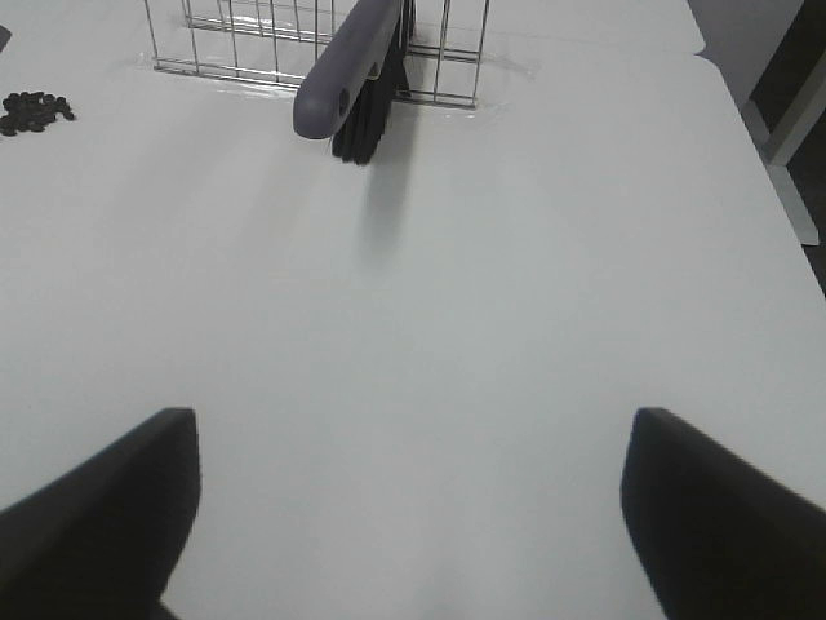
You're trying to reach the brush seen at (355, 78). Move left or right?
left
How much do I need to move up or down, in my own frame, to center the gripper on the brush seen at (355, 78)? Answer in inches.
up: 2.0
